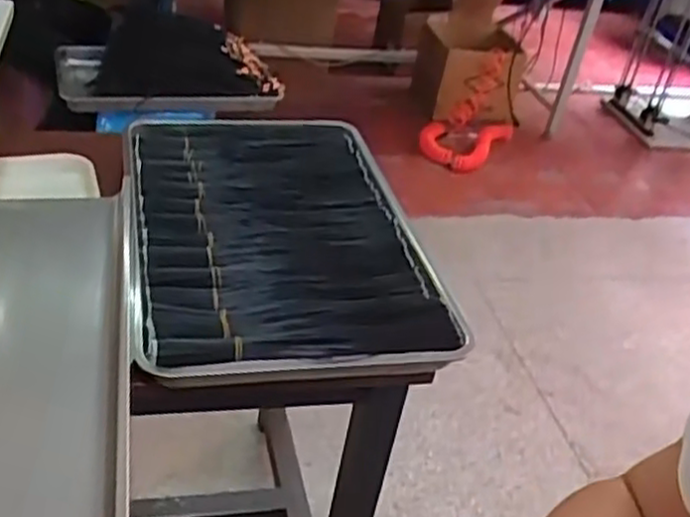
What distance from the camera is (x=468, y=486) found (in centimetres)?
169.2

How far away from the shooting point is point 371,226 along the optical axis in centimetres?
109.0

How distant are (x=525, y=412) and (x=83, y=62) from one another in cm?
152.2

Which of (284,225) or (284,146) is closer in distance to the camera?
(284,225)

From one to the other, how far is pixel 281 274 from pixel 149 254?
17.1 centimetres

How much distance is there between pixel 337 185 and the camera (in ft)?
3.865

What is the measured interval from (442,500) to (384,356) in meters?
0.908

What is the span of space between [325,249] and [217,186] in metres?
0.205

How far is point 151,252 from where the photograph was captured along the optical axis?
952mm

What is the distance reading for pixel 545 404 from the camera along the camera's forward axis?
198.5cm

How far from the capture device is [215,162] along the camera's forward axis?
1.151 metres

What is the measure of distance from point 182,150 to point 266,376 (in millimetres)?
495

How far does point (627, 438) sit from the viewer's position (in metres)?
1.943

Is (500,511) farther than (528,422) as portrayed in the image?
No

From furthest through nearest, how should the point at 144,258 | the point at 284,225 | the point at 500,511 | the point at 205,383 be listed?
the point at 500,511 > the point at 284,225 > the point at 144,258 > the point at 205,383

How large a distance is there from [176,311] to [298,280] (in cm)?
16.7

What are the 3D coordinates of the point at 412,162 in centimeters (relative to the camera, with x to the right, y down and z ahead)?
(24.9, -35.8, 283.9)

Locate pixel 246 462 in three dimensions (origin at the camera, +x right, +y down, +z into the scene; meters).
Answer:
(-0.217, 0.450, 1.657)

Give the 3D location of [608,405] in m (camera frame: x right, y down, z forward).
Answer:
(0.679, 0.381, 2.027)

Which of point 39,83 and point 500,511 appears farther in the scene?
point 39,83

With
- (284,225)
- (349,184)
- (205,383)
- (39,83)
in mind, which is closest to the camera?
(205,383)

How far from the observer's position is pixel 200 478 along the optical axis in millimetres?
1621

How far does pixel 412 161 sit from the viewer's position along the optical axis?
9.366 feet
